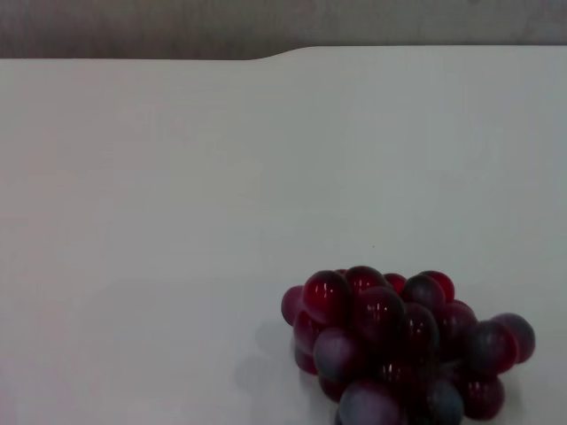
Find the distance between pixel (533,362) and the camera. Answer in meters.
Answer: About 0.232 meters.
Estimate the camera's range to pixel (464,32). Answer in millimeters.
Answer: 436 millimeters.
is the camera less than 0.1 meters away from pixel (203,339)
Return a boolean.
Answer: False
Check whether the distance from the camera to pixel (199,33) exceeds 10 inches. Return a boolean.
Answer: True
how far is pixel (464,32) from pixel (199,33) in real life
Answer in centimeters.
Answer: They're about 22.2 centimeters apart.
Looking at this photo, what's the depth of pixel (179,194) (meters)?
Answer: It's about 0.326 meters away.
